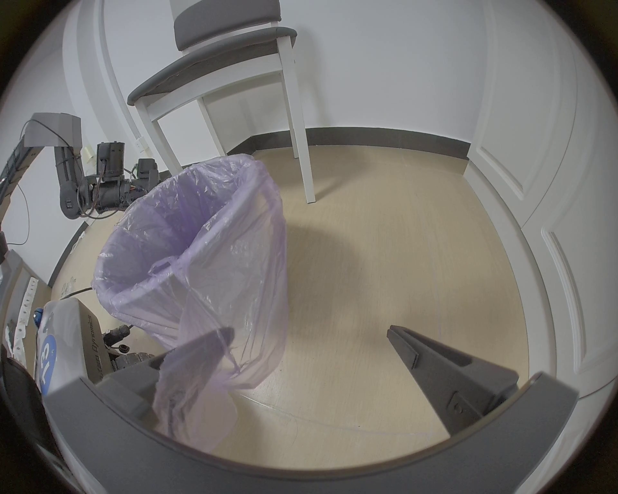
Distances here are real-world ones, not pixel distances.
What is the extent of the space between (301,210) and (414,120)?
694mm

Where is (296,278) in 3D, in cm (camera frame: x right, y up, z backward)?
(-2.6, -6.5, -34.5)

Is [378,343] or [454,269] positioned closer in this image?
[378,343]

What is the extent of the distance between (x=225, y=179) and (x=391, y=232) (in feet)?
1.207

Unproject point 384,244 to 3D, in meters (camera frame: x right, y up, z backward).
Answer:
(0.174, 0.006, -0.364)

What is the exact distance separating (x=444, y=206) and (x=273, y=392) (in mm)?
625

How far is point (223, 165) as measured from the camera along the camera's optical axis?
19.9 centimetres

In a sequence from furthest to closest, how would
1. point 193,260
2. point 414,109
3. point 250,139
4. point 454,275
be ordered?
point 250,139
point 414,109
point 454,275
point 193,260

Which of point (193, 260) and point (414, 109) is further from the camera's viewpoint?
point (414, 109)

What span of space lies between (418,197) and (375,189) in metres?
0.137

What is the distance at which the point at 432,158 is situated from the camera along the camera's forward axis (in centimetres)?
60.9

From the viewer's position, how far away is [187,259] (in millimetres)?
88

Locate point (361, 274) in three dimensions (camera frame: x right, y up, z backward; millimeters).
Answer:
(108, -55, -329)

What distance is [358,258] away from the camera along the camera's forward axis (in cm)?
35.2

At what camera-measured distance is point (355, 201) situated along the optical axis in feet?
1.546

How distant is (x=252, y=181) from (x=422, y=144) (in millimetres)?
895

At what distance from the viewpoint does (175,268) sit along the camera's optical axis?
83mm

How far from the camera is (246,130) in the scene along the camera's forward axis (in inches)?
30.69

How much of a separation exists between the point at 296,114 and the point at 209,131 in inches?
19.74

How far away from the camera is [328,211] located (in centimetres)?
45.8

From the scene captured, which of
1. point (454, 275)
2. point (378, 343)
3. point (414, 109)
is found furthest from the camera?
point (414, 109)

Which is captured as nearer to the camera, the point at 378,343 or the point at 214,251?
the point at 214,251

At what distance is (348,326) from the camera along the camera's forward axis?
0.271 meters
